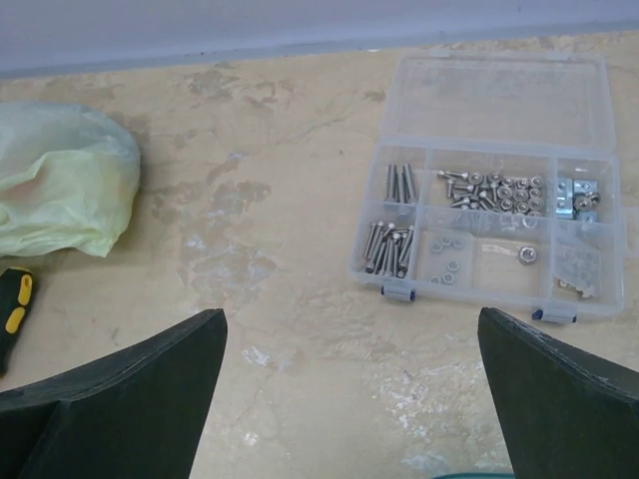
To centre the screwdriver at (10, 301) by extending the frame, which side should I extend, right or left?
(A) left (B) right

A

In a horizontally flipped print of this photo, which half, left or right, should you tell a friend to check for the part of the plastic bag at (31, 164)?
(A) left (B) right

B

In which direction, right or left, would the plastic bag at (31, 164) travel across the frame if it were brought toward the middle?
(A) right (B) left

A

